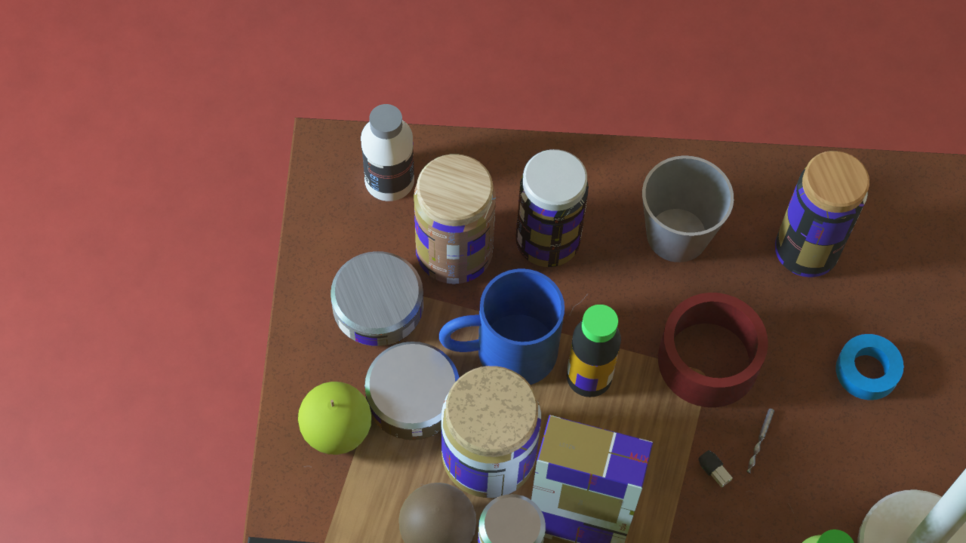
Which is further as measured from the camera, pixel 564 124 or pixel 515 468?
pixel 564 124

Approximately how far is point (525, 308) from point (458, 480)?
0.592 ft

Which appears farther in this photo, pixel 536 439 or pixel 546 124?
pixel 546 124

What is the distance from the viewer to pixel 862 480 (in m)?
1.464

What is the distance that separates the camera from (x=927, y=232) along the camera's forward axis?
1579 millimetres

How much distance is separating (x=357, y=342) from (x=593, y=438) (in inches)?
12.36

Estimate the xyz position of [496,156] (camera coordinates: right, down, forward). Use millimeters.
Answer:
(13, -113, 1608)

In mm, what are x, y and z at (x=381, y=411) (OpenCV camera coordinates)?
(-90, 124, 1447)

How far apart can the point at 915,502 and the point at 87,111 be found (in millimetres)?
1484

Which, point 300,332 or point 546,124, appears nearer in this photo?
point 300,332

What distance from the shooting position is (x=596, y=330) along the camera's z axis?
1.391 meters

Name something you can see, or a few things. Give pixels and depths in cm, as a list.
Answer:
- box (589, 481): 128.1 cm

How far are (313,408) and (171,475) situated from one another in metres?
0.843

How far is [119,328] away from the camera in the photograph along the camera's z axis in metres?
2.303

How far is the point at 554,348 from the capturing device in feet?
4.786

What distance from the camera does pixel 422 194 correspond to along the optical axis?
144.0 cm

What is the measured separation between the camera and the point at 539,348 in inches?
56.24

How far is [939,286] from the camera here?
155.3cm
